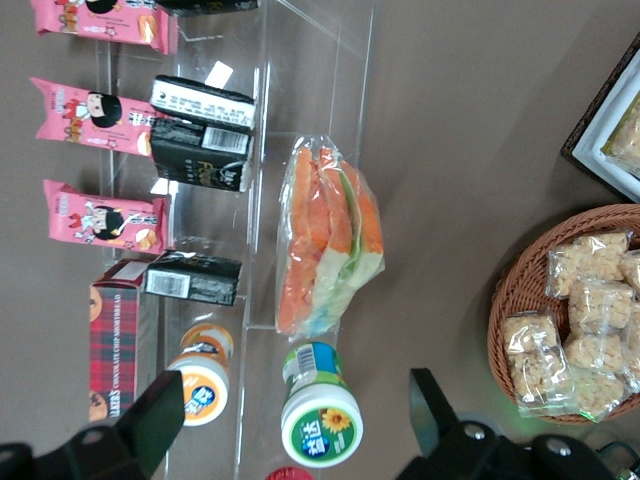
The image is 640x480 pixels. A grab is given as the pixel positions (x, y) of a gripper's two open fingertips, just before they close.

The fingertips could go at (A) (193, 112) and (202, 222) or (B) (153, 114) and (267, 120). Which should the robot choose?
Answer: B

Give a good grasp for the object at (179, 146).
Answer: [[195, 191], [218, 81]]

